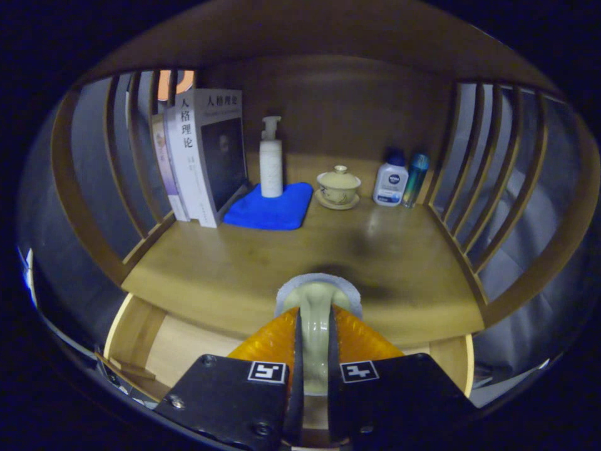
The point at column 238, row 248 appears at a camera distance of 28.5 cm.
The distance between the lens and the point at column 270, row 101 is 31.2 cm.
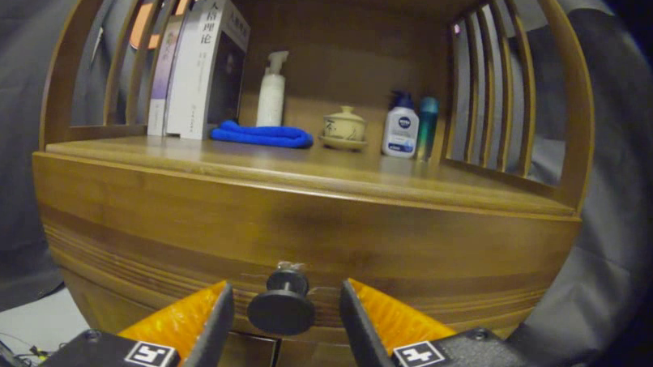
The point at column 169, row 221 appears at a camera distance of 14.1 cm.
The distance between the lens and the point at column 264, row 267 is 14.7 cm.
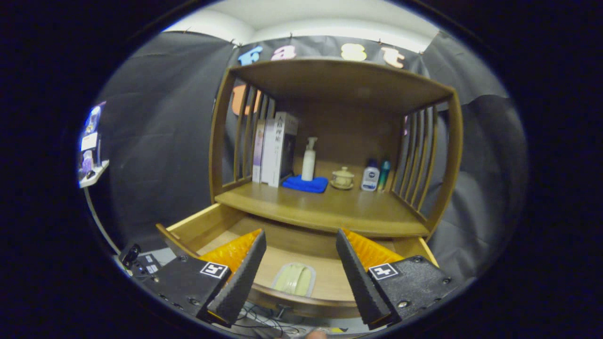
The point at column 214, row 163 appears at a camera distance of 30.6 cm.
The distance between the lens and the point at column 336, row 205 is 37.3 cm.
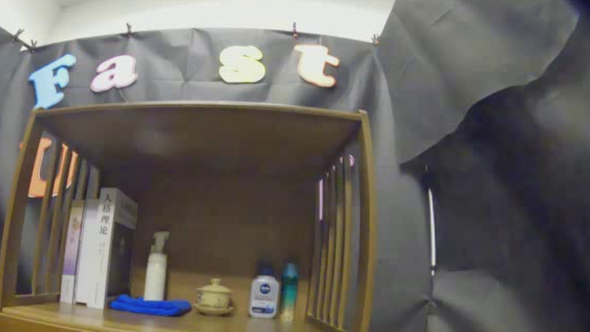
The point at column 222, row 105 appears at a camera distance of 49.9 cm.
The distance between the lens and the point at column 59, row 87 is 124.1 cm.
